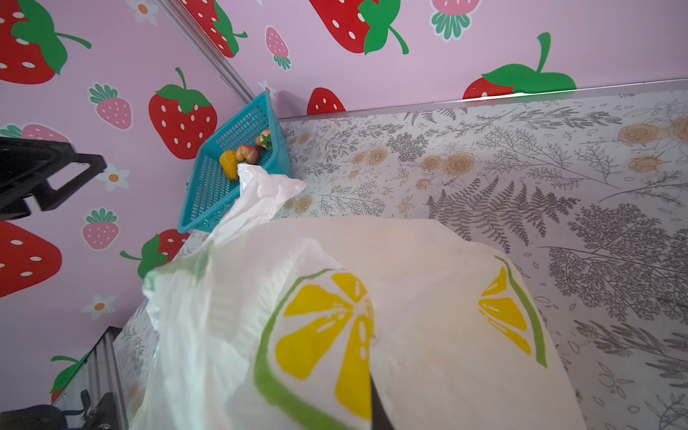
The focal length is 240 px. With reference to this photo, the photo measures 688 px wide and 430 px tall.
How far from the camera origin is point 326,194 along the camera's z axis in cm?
47.3

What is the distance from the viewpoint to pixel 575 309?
215 mm

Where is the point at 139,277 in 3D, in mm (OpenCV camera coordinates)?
(-562, 181, 674)

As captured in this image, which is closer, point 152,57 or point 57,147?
point 57,147

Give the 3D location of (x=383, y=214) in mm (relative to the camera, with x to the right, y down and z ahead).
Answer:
(69, 7, 378)

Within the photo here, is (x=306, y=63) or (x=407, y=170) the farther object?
(x=306, y=63)

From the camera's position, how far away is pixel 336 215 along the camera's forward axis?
43.0cm

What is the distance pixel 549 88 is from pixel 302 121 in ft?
1.774

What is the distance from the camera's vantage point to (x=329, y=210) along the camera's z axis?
0.447m

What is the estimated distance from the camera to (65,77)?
52.2cm

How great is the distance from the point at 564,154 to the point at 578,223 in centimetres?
8.9

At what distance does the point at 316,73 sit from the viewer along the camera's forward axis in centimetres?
58.5

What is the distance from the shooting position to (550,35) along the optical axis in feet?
1.026

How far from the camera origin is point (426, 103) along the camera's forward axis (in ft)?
1.571

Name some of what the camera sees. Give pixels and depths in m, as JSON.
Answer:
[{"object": "teal basket", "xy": [238, 130], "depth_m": 0.708}]

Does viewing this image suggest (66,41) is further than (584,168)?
Yes

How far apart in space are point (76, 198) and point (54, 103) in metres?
0.194
